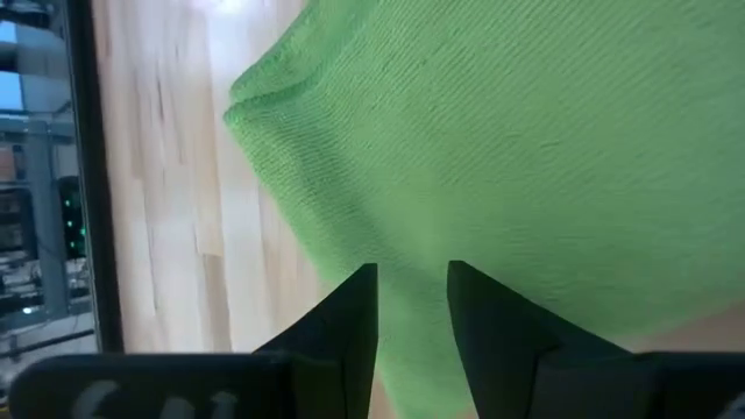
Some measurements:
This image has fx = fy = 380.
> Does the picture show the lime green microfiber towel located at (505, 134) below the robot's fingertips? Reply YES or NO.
NO.
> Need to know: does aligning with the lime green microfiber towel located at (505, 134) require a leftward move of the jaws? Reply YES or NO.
NO
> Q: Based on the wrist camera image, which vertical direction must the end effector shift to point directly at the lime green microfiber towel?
The gripper should go up.
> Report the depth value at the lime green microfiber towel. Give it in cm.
Looks like 10.9 centimetres.
